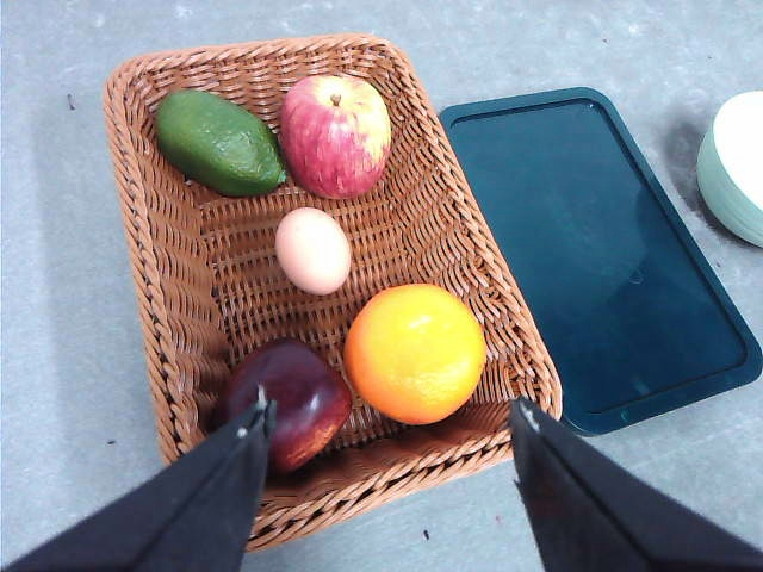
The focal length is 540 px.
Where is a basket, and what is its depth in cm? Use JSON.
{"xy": [216, 294], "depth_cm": 33.9}
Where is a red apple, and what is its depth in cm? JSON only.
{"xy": [335, 119], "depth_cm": 32.2}
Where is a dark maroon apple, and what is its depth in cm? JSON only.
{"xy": [314, 398], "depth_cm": 26.1}
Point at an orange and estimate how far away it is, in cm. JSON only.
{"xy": [414, 346], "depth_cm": 27.7}
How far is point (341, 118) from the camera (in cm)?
32.2
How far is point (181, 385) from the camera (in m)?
0.261
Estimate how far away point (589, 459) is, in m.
0.096
